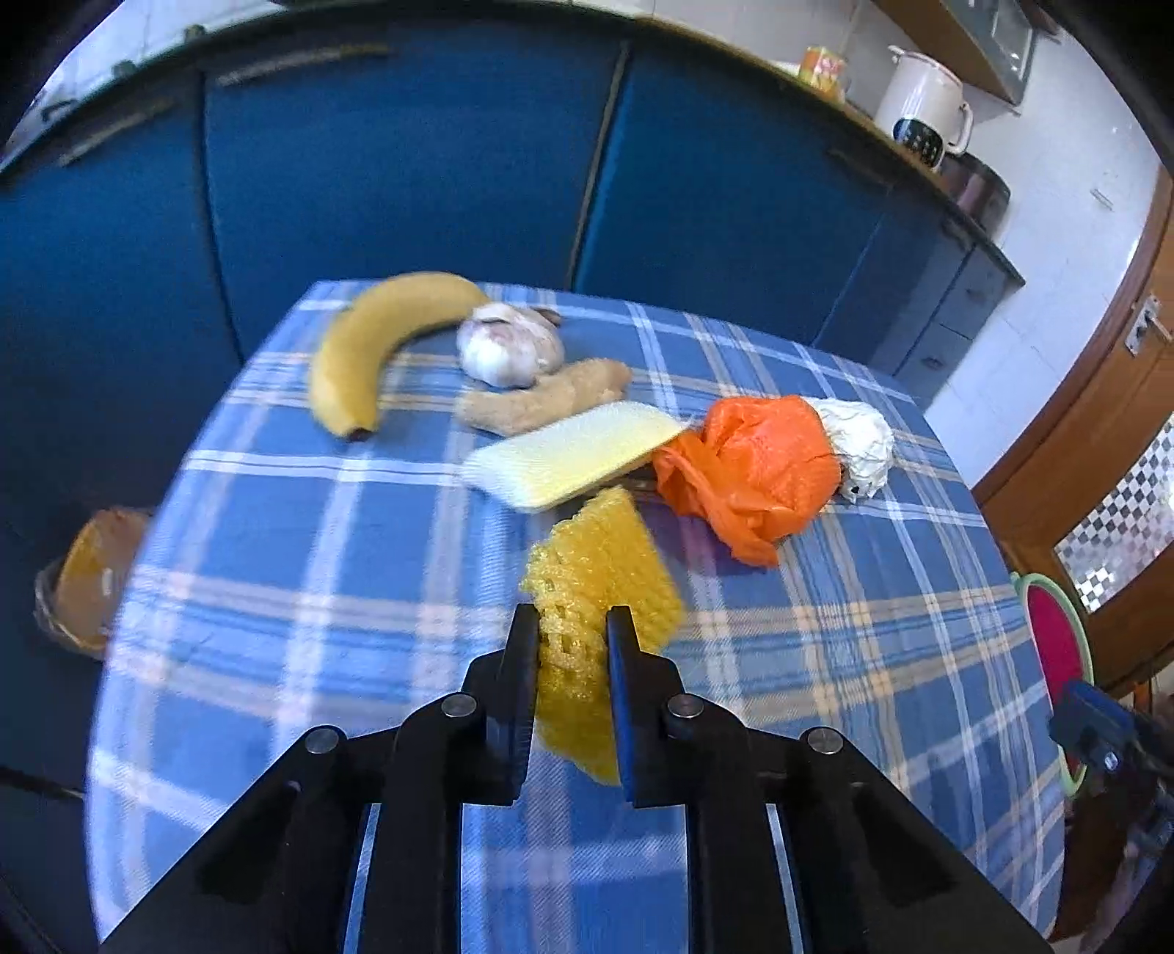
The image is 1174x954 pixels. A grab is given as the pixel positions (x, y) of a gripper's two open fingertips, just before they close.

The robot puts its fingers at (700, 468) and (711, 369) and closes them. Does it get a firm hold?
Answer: No

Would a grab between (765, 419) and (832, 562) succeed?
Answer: No

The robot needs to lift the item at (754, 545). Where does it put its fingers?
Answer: [[660, 549], [698, 420]]

